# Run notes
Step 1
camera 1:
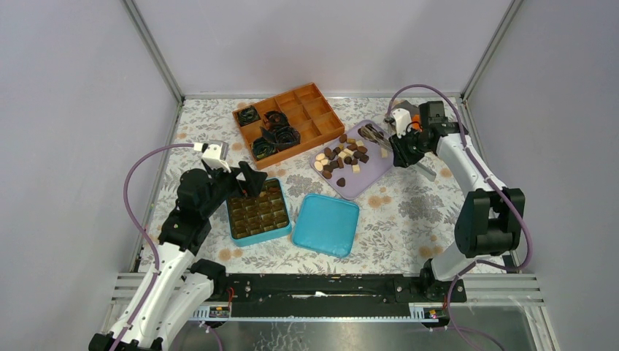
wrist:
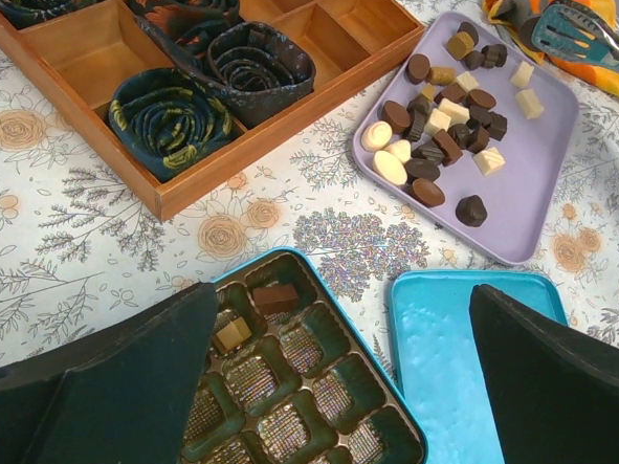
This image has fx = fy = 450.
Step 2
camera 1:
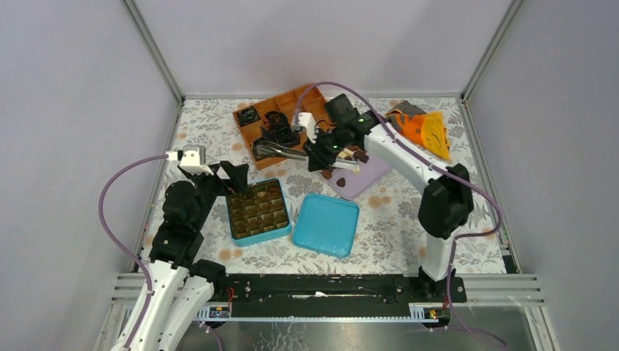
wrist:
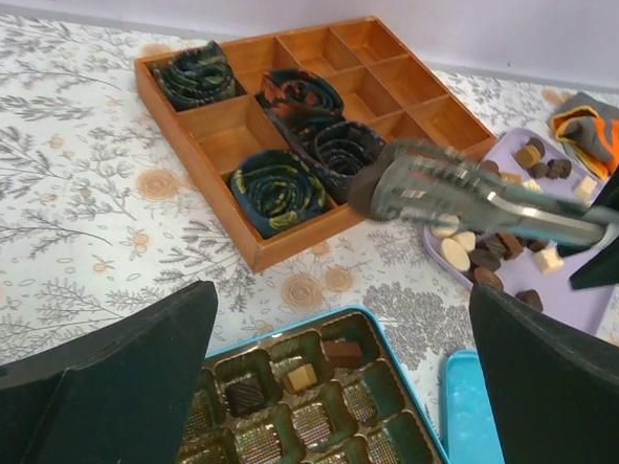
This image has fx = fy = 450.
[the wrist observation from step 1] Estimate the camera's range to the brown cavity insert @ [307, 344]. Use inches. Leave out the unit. 14
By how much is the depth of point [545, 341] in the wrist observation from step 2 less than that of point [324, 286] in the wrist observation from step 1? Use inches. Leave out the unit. 9
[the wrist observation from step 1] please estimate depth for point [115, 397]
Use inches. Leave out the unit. 3
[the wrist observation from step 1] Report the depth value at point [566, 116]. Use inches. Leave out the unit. 22
